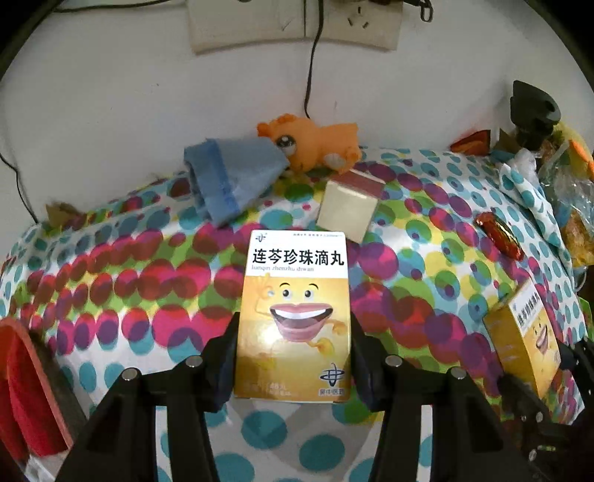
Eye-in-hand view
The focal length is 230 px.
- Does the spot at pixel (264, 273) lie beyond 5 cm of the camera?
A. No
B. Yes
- B.
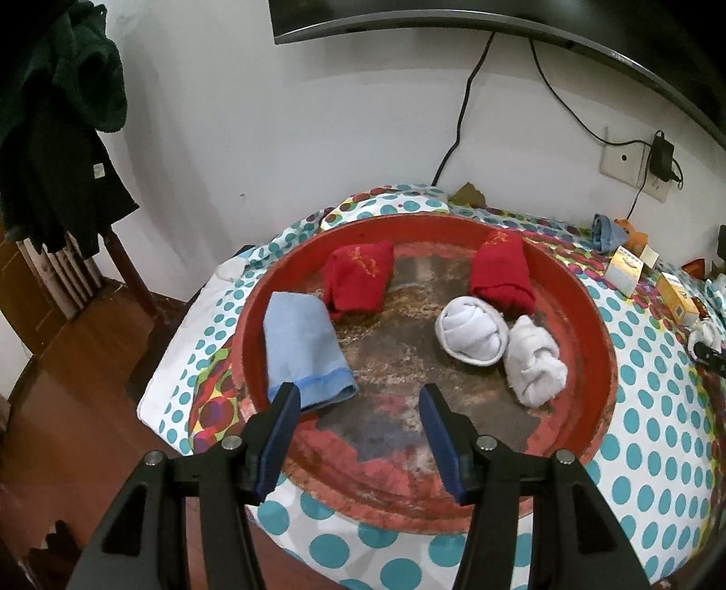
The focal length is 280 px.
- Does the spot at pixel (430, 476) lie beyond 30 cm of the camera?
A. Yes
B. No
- B.
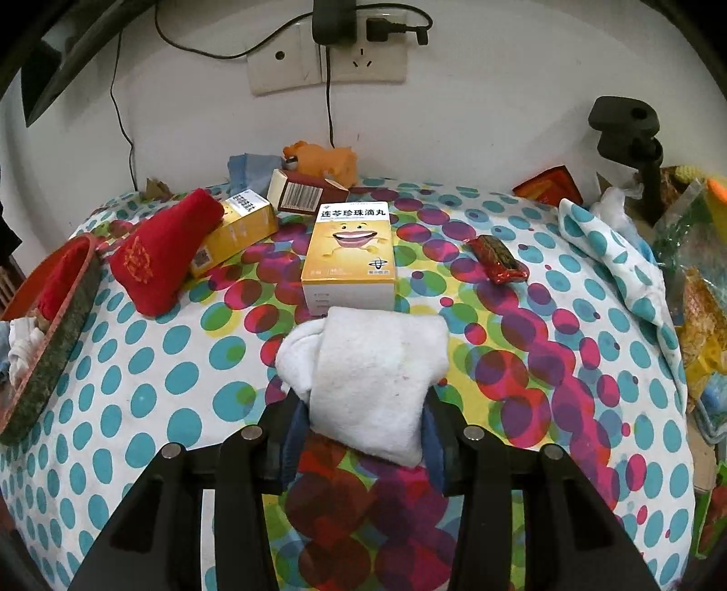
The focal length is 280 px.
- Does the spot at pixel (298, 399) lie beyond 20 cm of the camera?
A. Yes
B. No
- B.
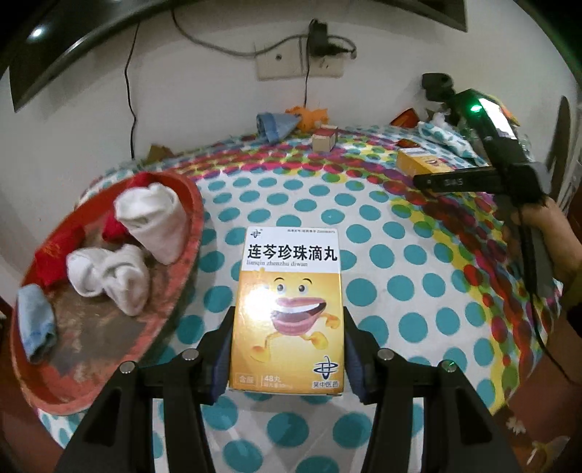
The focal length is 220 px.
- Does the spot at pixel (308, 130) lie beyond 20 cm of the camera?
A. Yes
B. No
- A.
